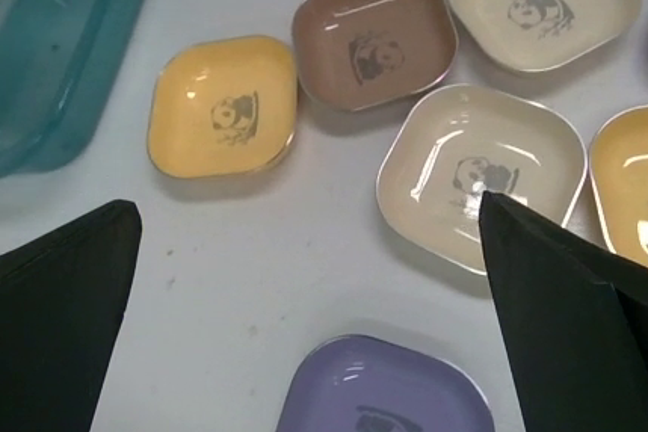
If the hand sits mid-frame, which side of it, right or left, has more room to spare because of the yellow plate located at 224,106?

right

Which half of the photo could you skip when looking for the yellow plate located at 224,106, right or left?

right

